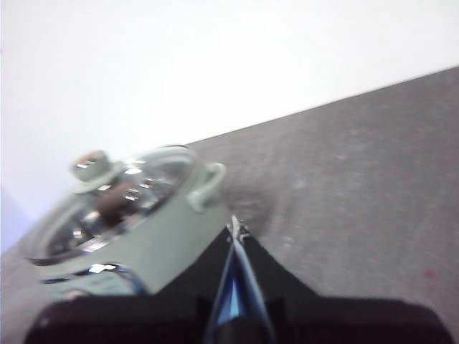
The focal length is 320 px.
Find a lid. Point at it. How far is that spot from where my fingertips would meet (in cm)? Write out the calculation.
Where the fingertips would meet: at (235, 233), depth: about 13.4 cm
Lid: at (75, 227), depth: about 47.3 cm
Forward = object depth - fingertip depth = 47.3 - 13.4 = 33.9 cm
Right of the fingertips: about -23.2 cm
Down from the fingertips: about 5.7 cm
Distance = sqrt(forward^2 + right^2 + down^2) = sqrt(33.9^2 + (-23.2)^2 + 5.7^2) = 41.5 cm
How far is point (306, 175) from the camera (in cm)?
53.9
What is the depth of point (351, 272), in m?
0.337
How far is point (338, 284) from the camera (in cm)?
33.1
